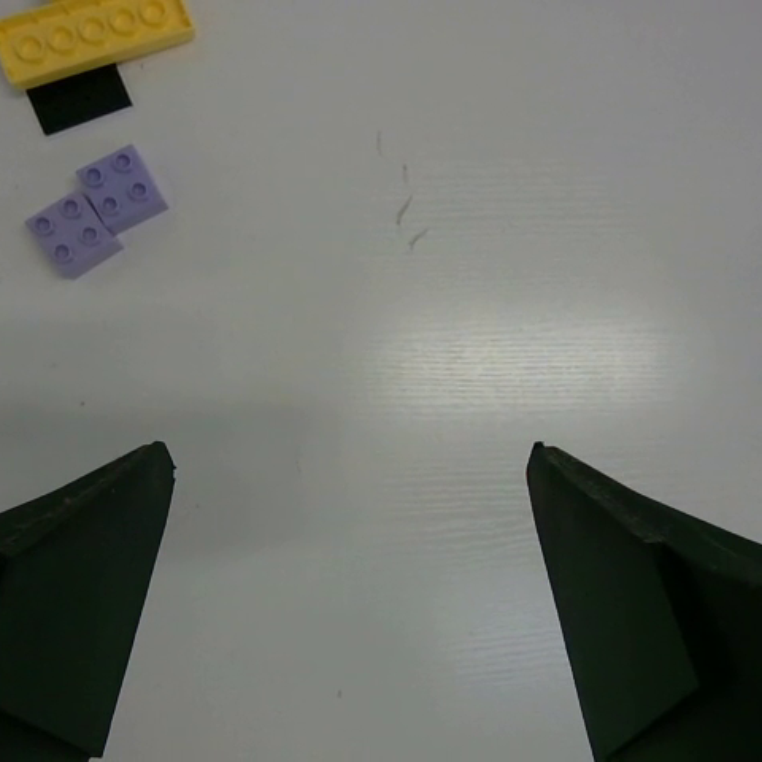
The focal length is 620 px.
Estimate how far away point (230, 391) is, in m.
0.34
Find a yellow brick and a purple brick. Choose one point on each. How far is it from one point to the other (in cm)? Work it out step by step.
Yellow brick: pixel (64, 38), depth ~ 31.1 cm
Purple brick: pixel (121, 189), depth ~ 31.0 cm
Difference across the image ~ 8.3 cm
Depth difference = 31.1 - 31.0 = 0.1 cm
Total distance = sqrt(difference across the image**2 + depth difference**2) = sqrt(8.3**2 + 0.1**2) = 8.3 cm
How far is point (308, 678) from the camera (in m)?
0.34
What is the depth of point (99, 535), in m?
0.11
